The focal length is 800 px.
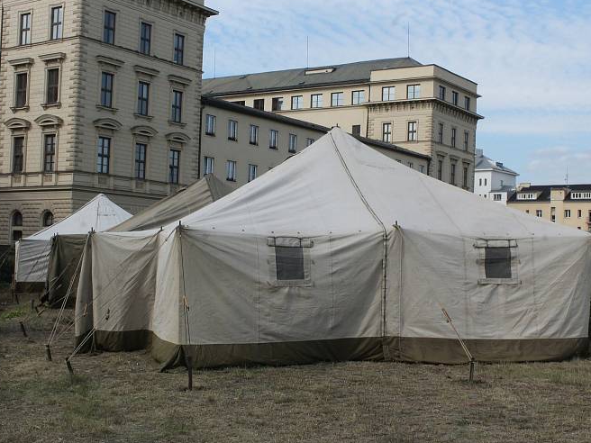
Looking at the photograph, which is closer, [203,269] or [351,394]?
[351,394]

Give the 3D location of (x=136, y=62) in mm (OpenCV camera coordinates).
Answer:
(-8897, -8897, 44919)

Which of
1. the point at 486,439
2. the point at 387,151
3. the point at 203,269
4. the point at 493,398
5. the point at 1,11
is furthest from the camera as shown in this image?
the point at 387,151

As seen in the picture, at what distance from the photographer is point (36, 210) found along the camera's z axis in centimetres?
4296

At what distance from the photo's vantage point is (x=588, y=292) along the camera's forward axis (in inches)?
526

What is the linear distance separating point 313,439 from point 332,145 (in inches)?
313

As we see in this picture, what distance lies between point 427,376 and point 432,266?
6.53 ft

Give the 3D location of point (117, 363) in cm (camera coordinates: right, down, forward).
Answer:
(-280, 223, 1258)

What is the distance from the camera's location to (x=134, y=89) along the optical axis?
44879 millimetres

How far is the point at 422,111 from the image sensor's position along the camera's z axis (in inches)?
2910

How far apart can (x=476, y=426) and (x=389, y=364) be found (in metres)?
4.14

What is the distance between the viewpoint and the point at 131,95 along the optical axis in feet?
147

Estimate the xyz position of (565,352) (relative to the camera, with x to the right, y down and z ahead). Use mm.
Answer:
(4385, 2131, 13078)

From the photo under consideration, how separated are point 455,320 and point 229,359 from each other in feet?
12.1

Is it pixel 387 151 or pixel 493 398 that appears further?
pixel 387 151

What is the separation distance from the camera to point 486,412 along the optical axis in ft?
29.9

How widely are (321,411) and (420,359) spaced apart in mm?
4043

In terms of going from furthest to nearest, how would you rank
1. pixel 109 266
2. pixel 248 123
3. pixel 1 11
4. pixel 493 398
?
pixel 248 123 > pixel 1 11 > pixel 109 266 > pixel 493 398

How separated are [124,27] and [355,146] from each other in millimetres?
32489

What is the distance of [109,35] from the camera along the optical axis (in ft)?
144

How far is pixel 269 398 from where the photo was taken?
9.74 metres

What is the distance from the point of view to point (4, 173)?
44.8m
